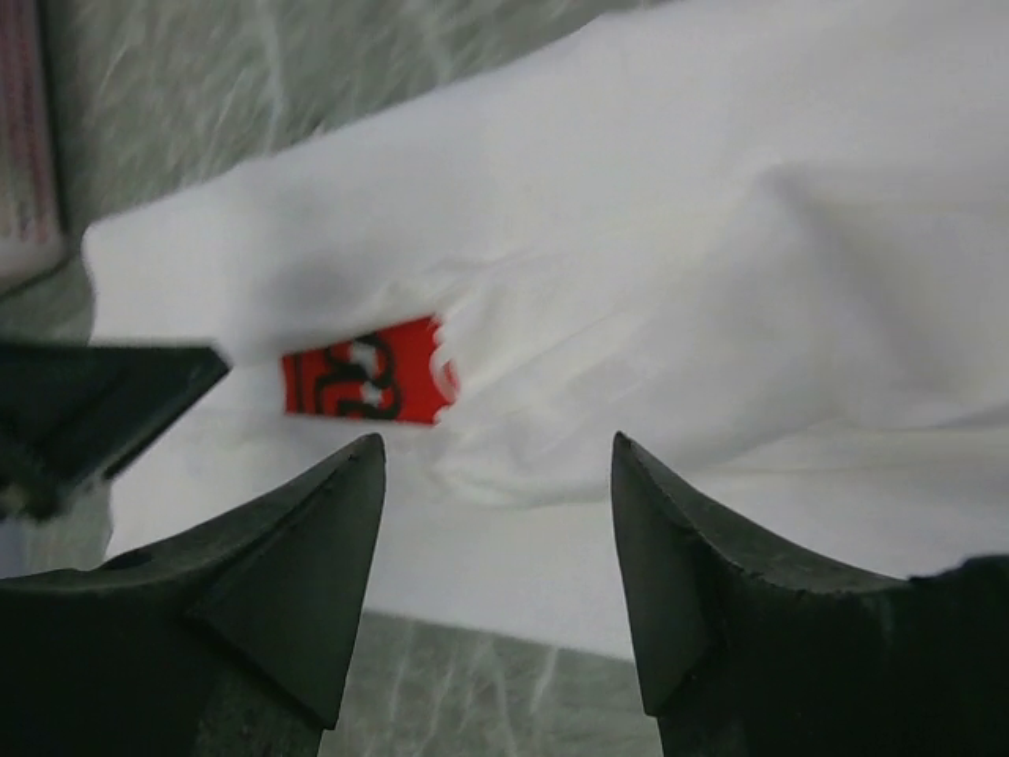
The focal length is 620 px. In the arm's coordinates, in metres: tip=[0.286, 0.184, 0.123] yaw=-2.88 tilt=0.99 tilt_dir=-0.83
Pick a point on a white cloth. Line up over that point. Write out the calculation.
White cloth: at (705, 229)
Where the gripper would land: (674, 413)
Offset right in the image ≈ 0.011 m
Offset up in the image ≈ 0.069 m
Image right, in the arm's axes = (cos(yaw), sin(yaw)) = (cos(-2.88), sin(-2.88)) = (-0.966, -0.259)
Image up, in the arm's axes = (-sin(yaw), cos(yaw)) = (0.259, -0.966)
Move = offset right × image right + offset up × image up = 0.011 × (-0.966, -0.259) + 0.069 × (0.259, -0.966) = (0.007, -0.070) m
New position = tip + move = (0.286, 0.184) + (0.007, -0.070) = (0.293, 0.114) m
Length of the move = √(0.007² + (-0.070)²) = 0.070 m
Lined up to begin with (within 0.02 m)? 0.070 ≥ 0.02, so no
